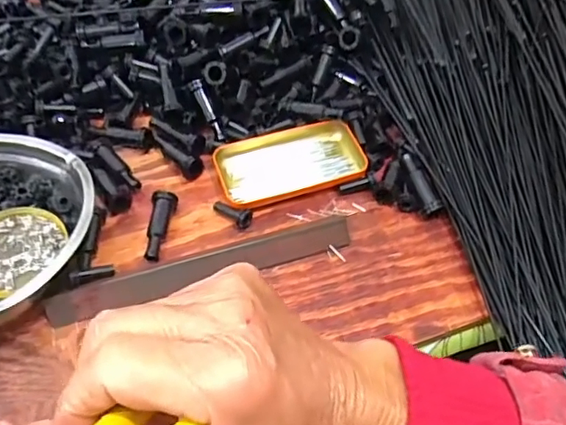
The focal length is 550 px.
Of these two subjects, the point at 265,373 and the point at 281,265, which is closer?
the point at 265,373

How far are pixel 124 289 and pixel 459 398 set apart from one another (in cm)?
31.3

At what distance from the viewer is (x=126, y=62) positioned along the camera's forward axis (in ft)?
1.955

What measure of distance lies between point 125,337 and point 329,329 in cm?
29.0

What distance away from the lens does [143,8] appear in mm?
652

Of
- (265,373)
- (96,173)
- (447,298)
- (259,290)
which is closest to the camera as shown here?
(265,373)

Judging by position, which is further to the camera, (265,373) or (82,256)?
(82,256)

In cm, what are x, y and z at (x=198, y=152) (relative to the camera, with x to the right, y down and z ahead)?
(-8.6, -6.1, 56.3)

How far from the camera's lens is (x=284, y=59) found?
61.5cm

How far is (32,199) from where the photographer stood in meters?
0.507

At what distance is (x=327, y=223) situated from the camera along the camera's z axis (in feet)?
1.688

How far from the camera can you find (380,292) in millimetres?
486

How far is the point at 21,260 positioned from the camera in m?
0.467

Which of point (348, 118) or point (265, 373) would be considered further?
point (348, 118)

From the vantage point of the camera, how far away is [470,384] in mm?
262

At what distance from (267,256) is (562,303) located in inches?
10.03

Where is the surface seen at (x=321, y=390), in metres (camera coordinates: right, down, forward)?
(0.015, 0.070, 0.217)

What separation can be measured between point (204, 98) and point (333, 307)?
26.1 centimetres

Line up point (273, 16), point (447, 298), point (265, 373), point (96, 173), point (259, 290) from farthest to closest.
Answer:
1. point (273, 16)
2. point (96, 173)
3. point (447, 298)
4. point (259, 290)
5. point (265, 373)

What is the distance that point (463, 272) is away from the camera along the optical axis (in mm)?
501

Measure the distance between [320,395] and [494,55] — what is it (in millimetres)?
484

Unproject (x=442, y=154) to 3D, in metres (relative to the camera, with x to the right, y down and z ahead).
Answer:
(0.157, -0.057, 0.544)

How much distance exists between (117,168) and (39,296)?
0.490 feet
